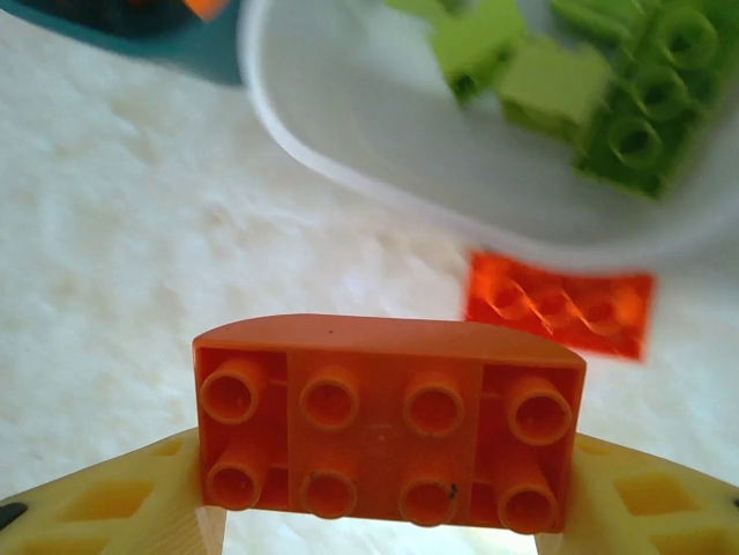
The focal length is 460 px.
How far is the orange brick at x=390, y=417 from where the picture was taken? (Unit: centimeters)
7.6 cm.
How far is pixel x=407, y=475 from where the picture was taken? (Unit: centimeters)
7.6 cm.
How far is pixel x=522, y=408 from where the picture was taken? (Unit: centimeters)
7.6 cm.
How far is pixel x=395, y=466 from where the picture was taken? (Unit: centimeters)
7.7 cm.
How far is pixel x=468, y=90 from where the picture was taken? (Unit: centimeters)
18.2 cm.
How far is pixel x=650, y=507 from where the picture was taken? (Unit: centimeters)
6.6 cm.
